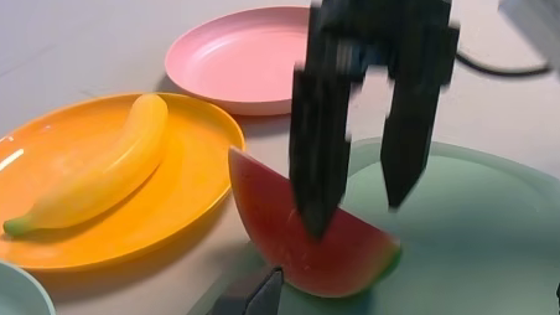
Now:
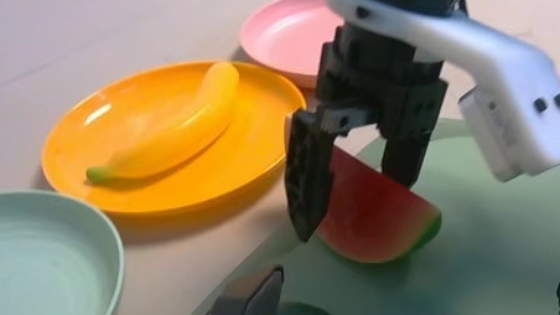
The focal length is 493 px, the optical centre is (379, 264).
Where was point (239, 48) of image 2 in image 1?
[165, 78]
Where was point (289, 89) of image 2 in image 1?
[223, 119]
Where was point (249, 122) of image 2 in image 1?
[183, 156]
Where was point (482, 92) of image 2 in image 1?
moved
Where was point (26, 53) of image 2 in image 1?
out of view
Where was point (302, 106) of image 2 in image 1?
[240, 138]
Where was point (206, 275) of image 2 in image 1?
out of view
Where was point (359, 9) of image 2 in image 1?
moved
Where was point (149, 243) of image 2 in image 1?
[84, 299]
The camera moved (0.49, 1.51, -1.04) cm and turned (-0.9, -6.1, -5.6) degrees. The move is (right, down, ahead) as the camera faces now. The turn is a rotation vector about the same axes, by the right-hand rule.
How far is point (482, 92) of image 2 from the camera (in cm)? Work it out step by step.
Match in image 1: it moved, so can't triangulate
Depth ~ 20.4 cm
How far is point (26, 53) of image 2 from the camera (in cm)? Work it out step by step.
Match in image 1: out of view, so can't triangulate
Depth ~ 50.1 cm
